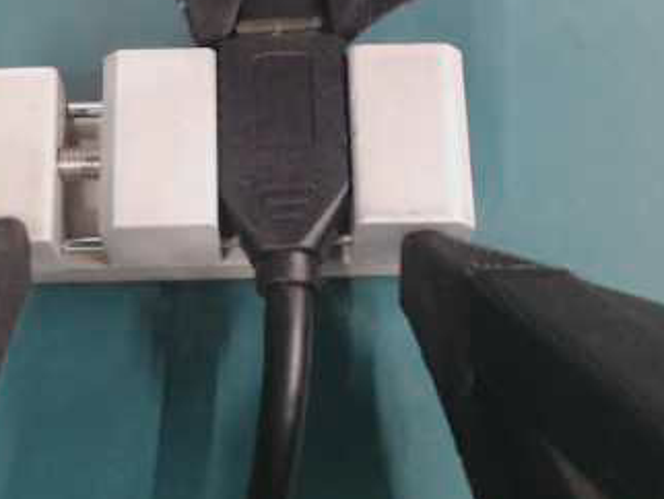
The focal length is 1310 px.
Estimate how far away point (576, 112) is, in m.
0.191
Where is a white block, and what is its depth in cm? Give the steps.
Position in the image: (157, 124)
Edges: (156, 51), (161, 267)
Size in the image = √((161 - 156)² + (267 - 51)²) = 216 px
True size ≈ 2.8 cm
Distance from the camera = focal length × true size / size in the image = 1310 × 2.8 / 216 = 17.0 cm
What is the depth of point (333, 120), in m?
0.165
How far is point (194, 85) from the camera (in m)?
0.168
